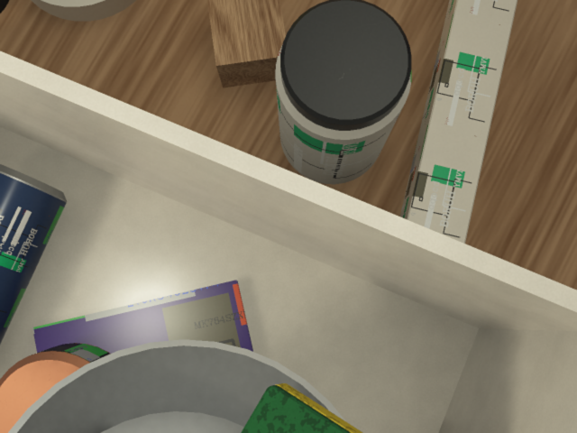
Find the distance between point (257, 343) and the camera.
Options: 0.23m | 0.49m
0.49m
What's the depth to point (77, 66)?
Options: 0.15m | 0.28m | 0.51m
0.51m
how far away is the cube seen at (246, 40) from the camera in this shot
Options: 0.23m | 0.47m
0.47m
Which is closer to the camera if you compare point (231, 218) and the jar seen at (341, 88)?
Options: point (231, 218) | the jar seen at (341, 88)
the jar seen at (341, 88)
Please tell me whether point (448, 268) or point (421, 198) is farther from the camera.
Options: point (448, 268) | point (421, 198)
point (421, 198)
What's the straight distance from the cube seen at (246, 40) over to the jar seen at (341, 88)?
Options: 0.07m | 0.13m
0.13m
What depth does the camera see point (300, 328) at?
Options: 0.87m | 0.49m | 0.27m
0.49m
